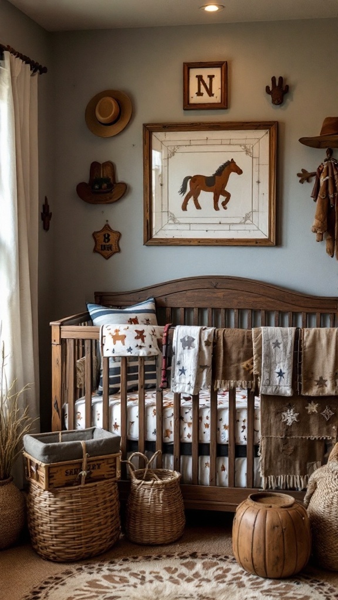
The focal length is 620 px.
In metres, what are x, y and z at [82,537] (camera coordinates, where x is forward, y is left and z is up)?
(2.41, 0.34, -0.92)

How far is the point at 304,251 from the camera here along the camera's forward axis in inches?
135

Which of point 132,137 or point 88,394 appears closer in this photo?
point 88,394

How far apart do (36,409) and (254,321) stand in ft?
4.17

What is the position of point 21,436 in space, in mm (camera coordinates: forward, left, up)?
(2973, 707, -657)

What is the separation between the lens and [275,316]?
11.1ft

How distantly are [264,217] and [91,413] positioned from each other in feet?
4.80

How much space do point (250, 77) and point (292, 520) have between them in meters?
2.35

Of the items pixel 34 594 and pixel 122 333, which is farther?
pixel 122 333

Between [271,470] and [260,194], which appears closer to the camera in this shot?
[271,470]

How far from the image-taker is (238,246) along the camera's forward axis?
11.4 ft

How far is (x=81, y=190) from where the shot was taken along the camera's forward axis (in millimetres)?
3609

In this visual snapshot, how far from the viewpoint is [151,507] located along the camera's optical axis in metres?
2.55

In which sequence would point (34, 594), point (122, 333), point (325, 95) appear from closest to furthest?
point (34, 594), point (122, 333), point (325, 95)

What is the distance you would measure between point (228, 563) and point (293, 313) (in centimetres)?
146

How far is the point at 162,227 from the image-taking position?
355cm

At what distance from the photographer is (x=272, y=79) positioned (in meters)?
3.34

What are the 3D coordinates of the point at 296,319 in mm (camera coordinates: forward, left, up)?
(3406, -701, -105)

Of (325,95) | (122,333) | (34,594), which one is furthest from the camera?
(325,95)

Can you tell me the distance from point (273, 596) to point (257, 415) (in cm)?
72

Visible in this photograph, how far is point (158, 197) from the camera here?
354cm

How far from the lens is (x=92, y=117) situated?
3.58 m

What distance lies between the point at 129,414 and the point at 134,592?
2.63 feet
